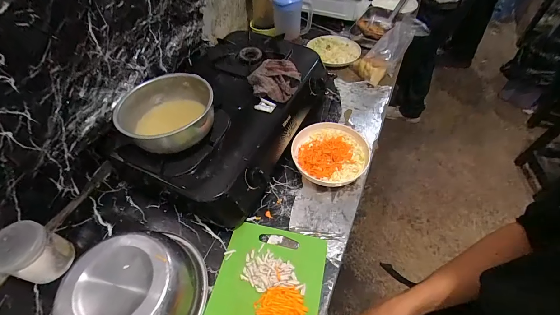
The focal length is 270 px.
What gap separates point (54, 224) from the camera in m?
0.61

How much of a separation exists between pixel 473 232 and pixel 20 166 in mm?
1663

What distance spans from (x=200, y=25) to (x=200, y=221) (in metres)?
0.55

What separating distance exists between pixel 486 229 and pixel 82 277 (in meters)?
1.60

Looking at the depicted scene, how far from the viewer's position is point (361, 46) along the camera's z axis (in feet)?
3.18

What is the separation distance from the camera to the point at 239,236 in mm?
585

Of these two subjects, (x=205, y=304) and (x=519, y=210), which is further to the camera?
(x=519, y=210)

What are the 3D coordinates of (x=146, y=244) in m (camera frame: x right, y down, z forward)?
(-0.237, 0.154, 0.486)

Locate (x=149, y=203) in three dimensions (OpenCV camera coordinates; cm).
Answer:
(-30.5, 10.8, 64.1)

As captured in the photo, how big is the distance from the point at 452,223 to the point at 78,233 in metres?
1.52

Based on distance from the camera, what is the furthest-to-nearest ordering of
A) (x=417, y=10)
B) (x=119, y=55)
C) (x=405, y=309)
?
(x=417, y=10)
(x=119, y=55)
(x=405, y=309)

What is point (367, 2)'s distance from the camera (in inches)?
41.59

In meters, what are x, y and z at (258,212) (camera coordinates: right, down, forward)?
(-0.050, 0.125, 0.626)

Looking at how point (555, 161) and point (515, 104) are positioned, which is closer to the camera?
point (555, 161)

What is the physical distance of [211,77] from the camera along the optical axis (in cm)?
75.9

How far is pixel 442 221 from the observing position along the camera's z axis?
138.0cm

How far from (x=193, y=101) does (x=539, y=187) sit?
1714mm

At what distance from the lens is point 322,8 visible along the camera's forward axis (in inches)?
40.89

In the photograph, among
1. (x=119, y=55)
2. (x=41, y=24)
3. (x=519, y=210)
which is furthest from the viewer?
(x=519, y=210)

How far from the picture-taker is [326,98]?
2.755 feet

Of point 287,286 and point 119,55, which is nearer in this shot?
point 287,286

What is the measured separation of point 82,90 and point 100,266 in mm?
335

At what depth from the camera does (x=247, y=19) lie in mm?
1000
